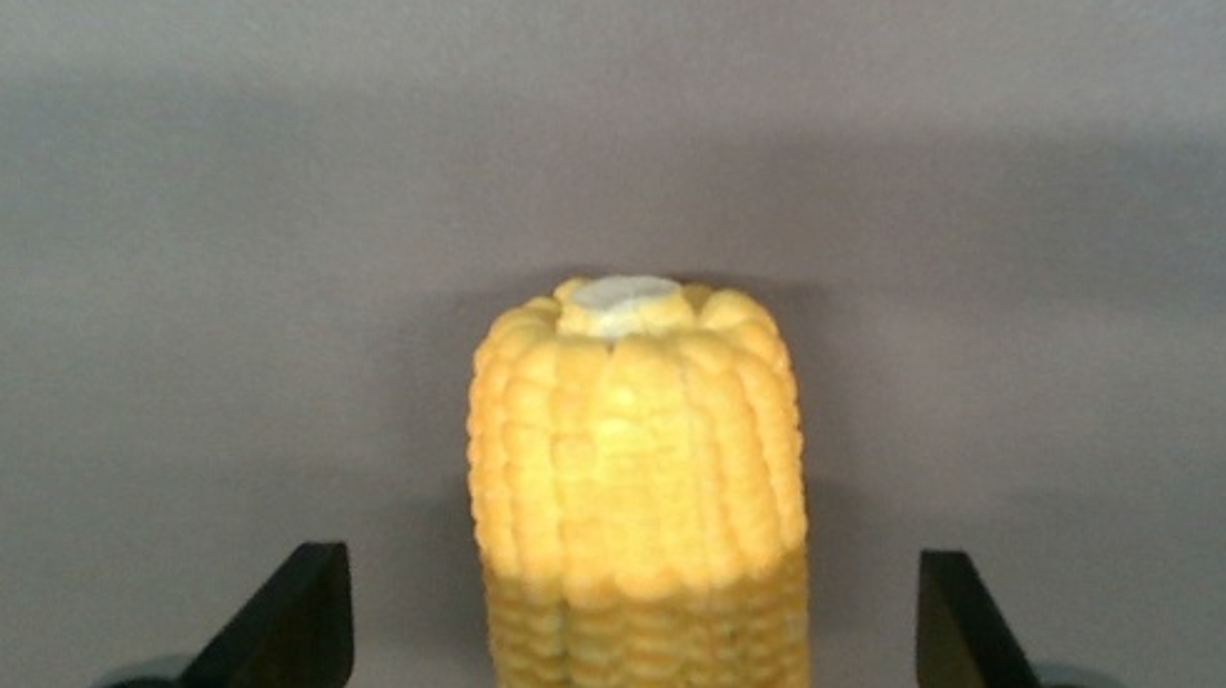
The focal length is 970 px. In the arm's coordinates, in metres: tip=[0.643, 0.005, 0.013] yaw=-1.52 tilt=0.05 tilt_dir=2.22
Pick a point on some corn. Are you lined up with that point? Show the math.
Corn: at (636, 489)
Where the gripper would land: (643, 571)
Gap right in the image ~ 0.002 m
Gap up in the image ~ 0.029 m
Image right, in the arm's axes = (cos(yaw), sin(yaw)) = (cos(-1.52), sin(-1.52)) = (0.051, -0.999)
Image up, in the arm's axes = (-sin(yaw), cos(yaw)) = (0.999, 0.051)
Move = gap right * image right + gap up * image up = 0.002 * (0.051, -0.999) + 0.029 * (0.999, 0.051) = (0.029, -0.001) m
Target = tip + move = (0.643, 0.005) + (0.029, -0.001) = (0.672, 0.004) m
Length of the move = sqrt(0.029**2 + (-0.001)**2) = 0.029 m
Lined up (within 0.02 m)? 0.029 >= 0.02, so no
